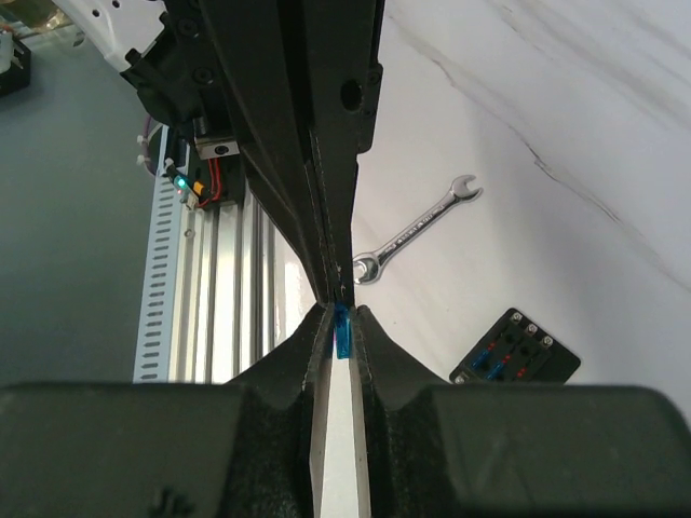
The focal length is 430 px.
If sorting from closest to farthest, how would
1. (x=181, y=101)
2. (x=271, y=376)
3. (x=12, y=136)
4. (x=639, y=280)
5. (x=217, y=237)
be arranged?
1. (x=271, y=376)
2. (x=639, y=280)
3. (x=181, y=101)
4. (x=217, y=237)
5. (x=12, y=136)

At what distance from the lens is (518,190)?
414mm

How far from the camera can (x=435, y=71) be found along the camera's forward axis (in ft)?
1.615

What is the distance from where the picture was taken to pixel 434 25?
51.9 centimetres

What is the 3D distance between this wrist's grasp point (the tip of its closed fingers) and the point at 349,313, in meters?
0.007

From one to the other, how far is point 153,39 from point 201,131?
0.260 meters

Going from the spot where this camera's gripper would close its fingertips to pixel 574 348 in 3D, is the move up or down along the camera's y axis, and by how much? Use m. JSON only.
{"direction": "down", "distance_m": 0.054}

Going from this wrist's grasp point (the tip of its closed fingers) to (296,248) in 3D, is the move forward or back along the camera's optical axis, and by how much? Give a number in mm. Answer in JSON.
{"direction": "forward", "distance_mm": 24}

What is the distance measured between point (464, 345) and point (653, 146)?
0.867ft

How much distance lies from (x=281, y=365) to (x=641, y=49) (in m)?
0.535

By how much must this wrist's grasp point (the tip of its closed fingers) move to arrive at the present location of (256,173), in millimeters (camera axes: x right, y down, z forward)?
(-35, -57, 38)

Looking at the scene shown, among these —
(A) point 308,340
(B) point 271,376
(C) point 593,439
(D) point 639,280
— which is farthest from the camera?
(D) point 639,280

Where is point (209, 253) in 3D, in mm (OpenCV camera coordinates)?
(-153, -10, 468)

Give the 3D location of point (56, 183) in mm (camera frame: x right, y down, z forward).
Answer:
(-394, -105, 566)

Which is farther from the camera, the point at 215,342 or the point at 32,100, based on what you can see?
the point at 32,100

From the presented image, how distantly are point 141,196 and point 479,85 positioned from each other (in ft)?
1.381

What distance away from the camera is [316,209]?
0.149 m

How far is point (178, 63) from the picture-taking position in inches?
15.30

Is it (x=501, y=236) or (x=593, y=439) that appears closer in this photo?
(x=593, y=439)

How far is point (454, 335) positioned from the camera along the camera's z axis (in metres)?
0.377

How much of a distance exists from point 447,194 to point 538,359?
0.589 feet

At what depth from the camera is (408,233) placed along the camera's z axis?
421mm

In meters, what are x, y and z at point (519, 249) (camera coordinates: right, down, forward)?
(0.158, -0.011, 0.391)

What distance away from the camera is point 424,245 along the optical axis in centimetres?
41.4

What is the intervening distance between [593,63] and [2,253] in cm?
74.0

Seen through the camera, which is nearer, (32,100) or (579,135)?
(579,135)

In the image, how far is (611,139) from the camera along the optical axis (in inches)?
16.17
